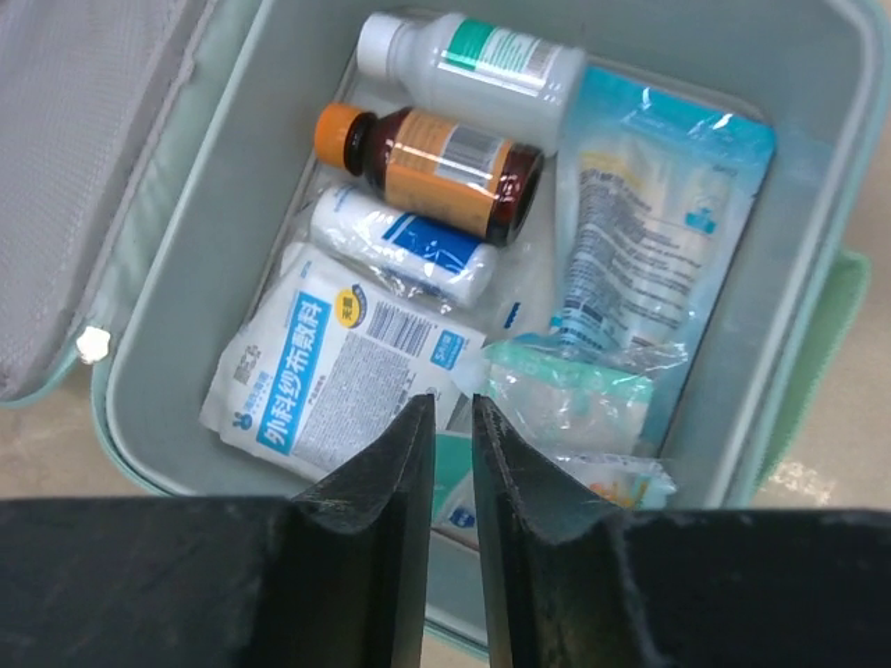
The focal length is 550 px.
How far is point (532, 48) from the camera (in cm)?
22.4
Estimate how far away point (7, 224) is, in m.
0.23
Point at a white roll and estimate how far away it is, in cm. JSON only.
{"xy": [428, 253], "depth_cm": 23.6}
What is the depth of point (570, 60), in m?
0.22
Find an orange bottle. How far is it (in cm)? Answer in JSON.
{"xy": [465, 177], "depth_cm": 22.3}
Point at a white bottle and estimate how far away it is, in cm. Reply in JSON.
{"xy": [506, 82], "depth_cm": 22.5}
